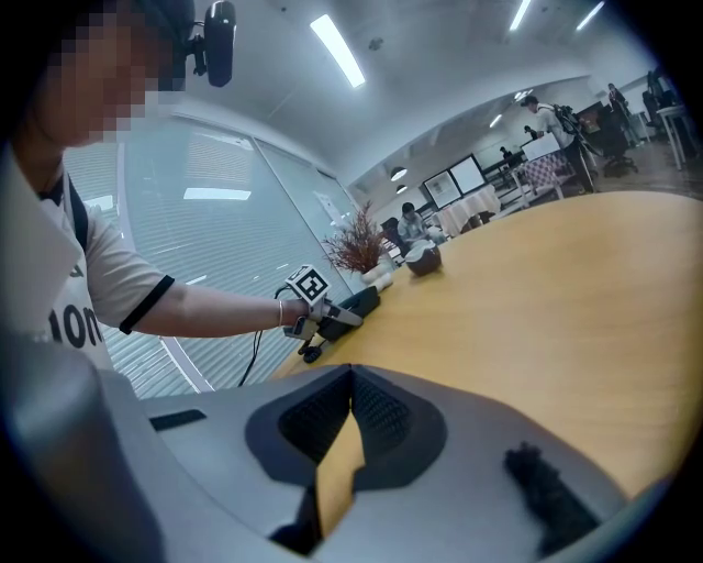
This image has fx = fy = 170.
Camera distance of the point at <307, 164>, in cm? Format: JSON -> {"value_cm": 192.6}
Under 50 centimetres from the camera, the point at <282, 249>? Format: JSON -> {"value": false}
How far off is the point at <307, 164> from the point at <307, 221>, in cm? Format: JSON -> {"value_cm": 132.6}
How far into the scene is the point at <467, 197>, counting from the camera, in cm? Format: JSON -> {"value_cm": 172.1}
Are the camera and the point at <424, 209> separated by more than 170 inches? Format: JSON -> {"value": false}
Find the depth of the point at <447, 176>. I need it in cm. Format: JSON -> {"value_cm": 189.5}
